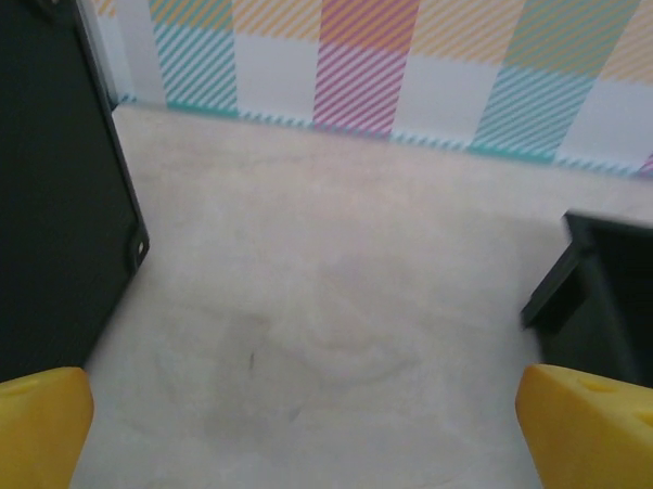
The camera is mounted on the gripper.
To center the black briefcase near x=24, y=185 on the tool axis, the gripper moves 116 mm left and 11 mm up.
